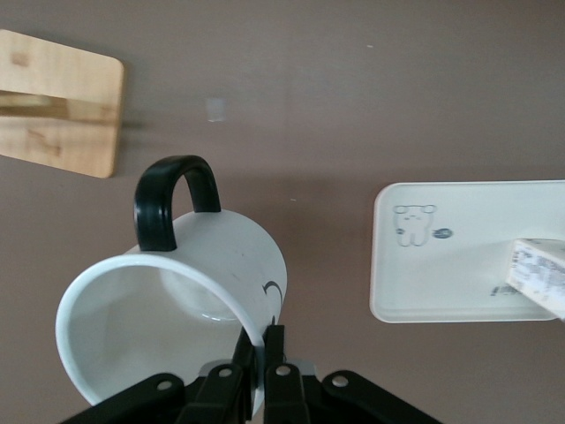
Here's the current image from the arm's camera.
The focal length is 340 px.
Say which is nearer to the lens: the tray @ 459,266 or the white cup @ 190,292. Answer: the white cup
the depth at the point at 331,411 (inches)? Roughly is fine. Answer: about 4 in
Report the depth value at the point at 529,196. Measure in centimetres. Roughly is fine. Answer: about 48 cm
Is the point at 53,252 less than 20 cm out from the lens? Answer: no
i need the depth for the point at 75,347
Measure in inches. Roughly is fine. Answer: about 6 in
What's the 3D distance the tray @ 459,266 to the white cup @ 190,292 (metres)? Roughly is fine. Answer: about 0.43 m
